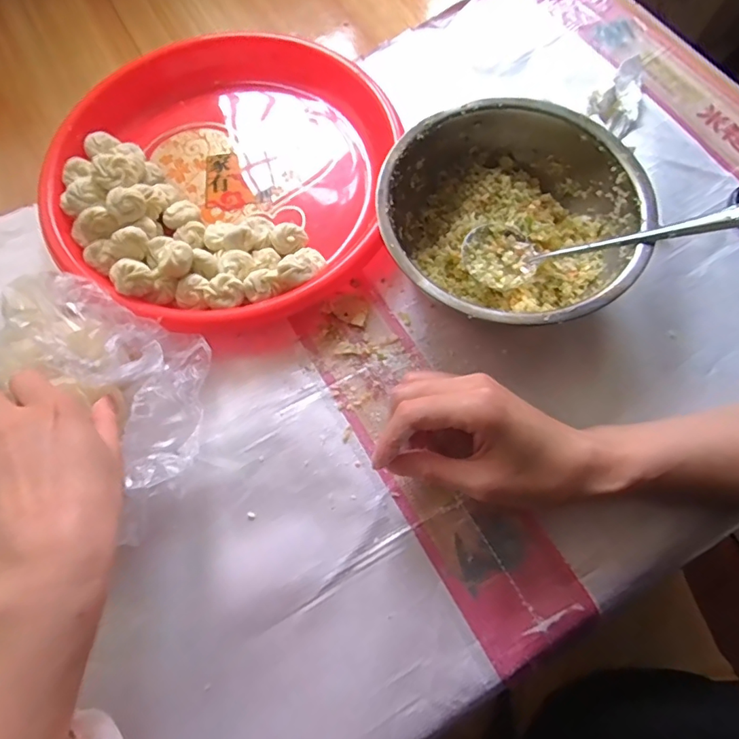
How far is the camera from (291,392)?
37.5cm

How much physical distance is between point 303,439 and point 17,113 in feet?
1.47

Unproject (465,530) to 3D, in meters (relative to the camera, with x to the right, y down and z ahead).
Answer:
(0.063, 0.105, 0.344)

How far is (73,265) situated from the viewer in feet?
1.24

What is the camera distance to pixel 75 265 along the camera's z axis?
37.8cm

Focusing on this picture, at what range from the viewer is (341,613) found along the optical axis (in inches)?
12.96

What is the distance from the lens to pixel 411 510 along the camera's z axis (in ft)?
1.15

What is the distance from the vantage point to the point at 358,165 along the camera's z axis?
17.04 inches

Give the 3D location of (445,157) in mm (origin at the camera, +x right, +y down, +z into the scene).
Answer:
(62, -175, 401)

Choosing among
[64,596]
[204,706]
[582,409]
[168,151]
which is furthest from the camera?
[168,151]

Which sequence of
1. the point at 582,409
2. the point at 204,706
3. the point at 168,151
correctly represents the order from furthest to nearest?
1. the point at 168,151
2. the point at 582,409
3. the point at 204,706

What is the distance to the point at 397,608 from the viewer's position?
1.088ft

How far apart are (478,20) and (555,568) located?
518mm

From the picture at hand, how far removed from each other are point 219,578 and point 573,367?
0.29 m

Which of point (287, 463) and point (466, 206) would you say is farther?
point (466, 206)

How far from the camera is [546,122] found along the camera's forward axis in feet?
1.23

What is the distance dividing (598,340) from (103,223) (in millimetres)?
390

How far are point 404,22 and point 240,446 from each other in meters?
0.46

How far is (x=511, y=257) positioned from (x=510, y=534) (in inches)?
7.65

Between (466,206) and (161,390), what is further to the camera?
(466,206)

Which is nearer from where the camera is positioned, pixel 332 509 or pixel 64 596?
pixel 64 596

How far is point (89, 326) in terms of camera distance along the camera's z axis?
1.126ft

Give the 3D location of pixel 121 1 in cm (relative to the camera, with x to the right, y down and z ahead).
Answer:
(-27.7, -41.1, 52.3)
